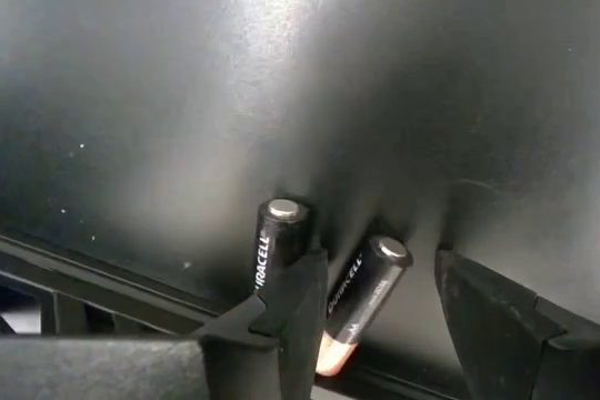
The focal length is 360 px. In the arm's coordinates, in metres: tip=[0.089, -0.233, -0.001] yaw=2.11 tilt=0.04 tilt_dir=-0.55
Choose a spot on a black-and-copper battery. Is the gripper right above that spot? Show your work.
Black-and-copper battery: pixel (282, 222)
Going straight down, the gripper lands at: (382, 266)
Gap right in the image ≈ -0.027 m
Gap up in the image ≈ 0.020 m
Image right, in the arm's axes = (cos(yaw), sin(yaw)) = (cos(2.11), sin(2.11)) = (-0.513, 0.858)
Image up, in the arm's axes = (-sin(yaw), cos(yaw)) = (-0.858, -0.513)
Move = gap right · image right + gap up · image up = -0.027 · (-0.513, 0.858) + 0.020 · (-0.858, -0.513) = (-0.003, -0.033) m
Target = tip + move = (0.089, -0.233) + (-0.003, -0.033) = (0.086, -0.266) m
Distance to move = √((-0.003)² + (-0.033)²) = 0.033 m
Lined up (within 0.02 m)? 0.033 ≥ 0.02, so no
